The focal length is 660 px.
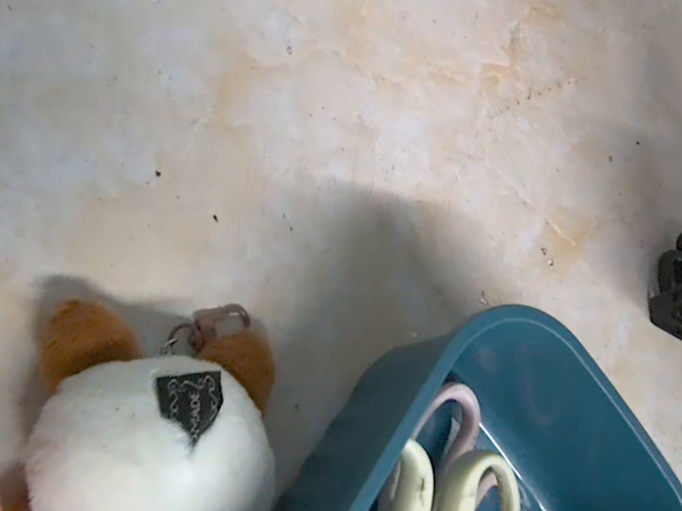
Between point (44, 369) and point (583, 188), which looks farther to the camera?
point (583, 188)

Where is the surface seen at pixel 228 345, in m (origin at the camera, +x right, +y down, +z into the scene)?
(-0.038, 0.028, 0.228)

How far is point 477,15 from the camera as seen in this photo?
347 millimetres

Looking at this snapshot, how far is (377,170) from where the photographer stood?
11.49 inches

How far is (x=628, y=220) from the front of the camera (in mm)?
391

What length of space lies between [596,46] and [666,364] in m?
0.19

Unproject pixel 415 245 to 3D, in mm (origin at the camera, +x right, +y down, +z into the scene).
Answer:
(34, -5, 296)

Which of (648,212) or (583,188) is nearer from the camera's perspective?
(583,188)

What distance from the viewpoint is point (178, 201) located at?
239mm

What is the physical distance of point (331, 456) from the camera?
222 millimetres

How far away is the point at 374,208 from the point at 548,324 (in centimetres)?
9.0

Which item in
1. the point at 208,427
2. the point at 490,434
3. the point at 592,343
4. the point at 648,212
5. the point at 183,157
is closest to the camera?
the point at 208,427

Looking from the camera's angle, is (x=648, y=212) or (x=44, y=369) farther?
(x=648, y=212)

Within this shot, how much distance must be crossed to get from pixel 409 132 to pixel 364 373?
0.352 feet

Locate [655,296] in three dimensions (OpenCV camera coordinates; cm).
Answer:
(17.8, 2.1, 36.8)

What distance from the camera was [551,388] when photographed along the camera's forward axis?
26.2cm

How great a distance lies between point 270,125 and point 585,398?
0.16 metres

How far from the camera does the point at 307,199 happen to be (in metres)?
0.27

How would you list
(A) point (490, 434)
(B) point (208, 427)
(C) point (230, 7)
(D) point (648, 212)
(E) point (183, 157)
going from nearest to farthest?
1. (B) point (208, 427)
2. (E) point (183, 157)
3. (C) point (230, 7)
4. (A) point (490, 434)
5. (D) point (648, 212)

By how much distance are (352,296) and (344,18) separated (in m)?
0.12

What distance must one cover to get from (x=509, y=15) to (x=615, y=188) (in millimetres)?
117

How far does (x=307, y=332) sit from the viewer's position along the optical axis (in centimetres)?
25.9

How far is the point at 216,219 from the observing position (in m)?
0.25
